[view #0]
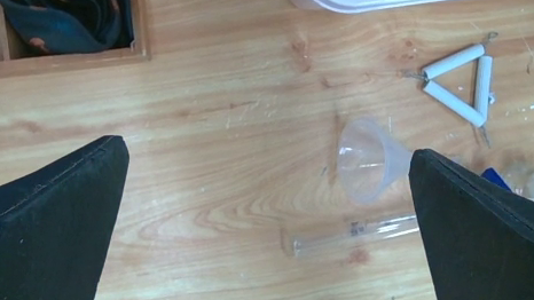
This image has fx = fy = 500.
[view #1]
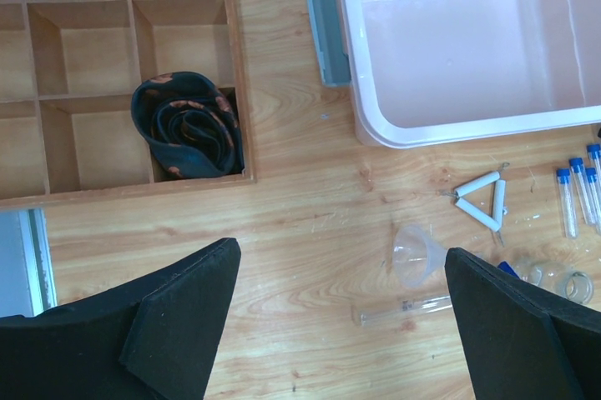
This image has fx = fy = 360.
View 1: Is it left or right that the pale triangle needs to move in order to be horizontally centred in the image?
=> Left.
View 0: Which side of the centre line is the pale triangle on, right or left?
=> Right.
